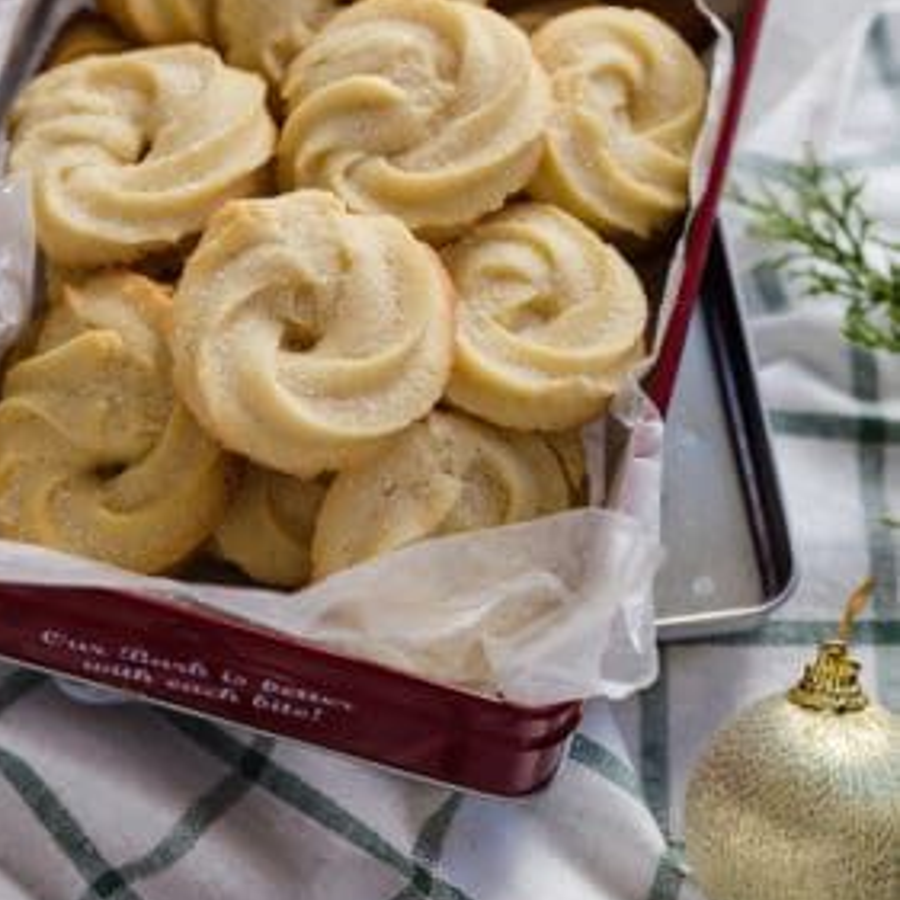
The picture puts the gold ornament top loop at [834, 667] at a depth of 72.4 centimeters.
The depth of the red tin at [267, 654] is 69.0 centimeters.
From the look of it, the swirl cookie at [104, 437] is 71.7 centimeters from the camera.
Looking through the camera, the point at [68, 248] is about 73.7 centimeters away.
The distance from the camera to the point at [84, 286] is 73.7 centimeters.
